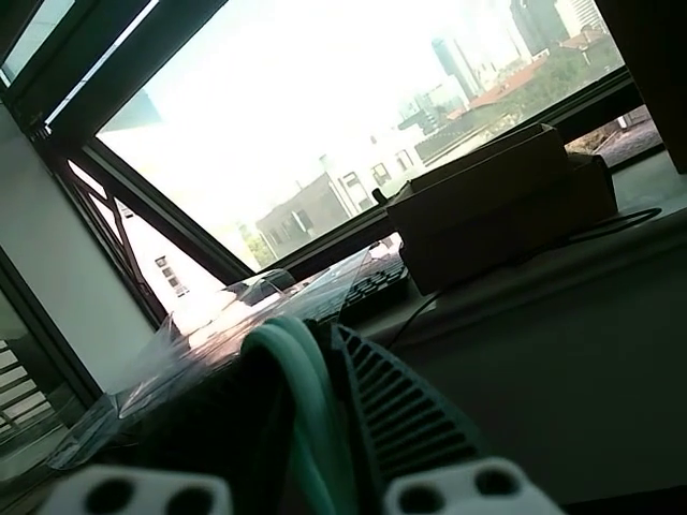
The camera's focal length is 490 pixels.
how wide the dark box is in centimetres?
8.7 cm

